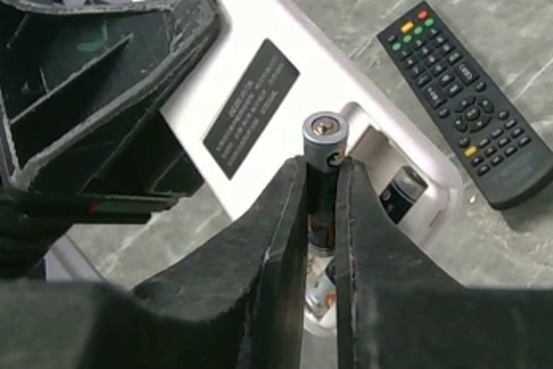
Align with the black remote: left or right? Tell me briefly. Right, I think.
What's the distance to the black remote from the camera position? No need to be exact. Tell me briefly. Roughly 38 cm.
